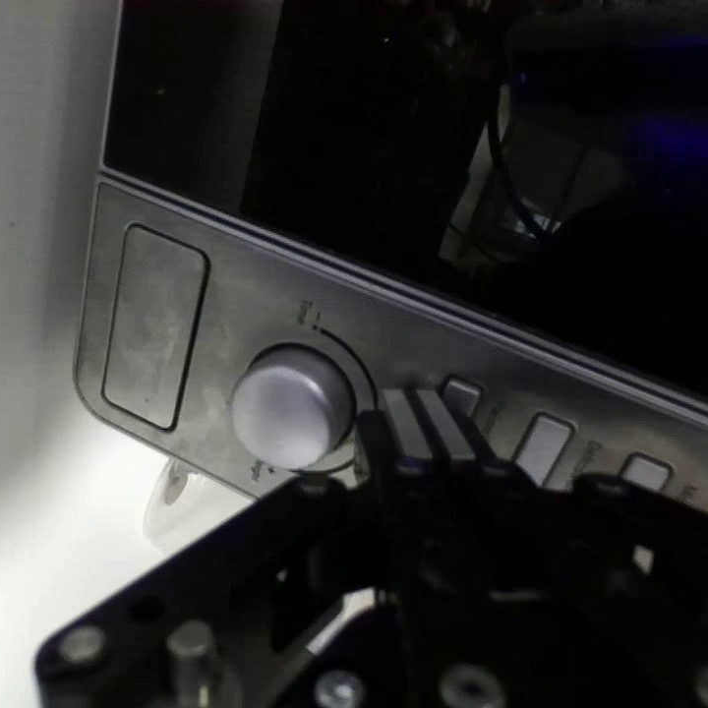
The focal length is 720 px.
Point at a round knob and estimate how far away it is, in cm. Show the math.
Position in the image: (292, 408)
Edges: (259, 458), (326, 358)
Size in pixels = sqrt((326 - 259)**2 + (458 - 358)**2) = 120 px
True size ~ 3.3 cm
Distance from the camera = focal length * true size / size in pixels = 720 * 3.3 / 120 = 19.8 cm
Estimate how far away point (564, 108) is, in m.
0.14
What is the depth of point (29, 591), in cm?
29.1
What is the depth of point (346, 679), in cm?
8.5
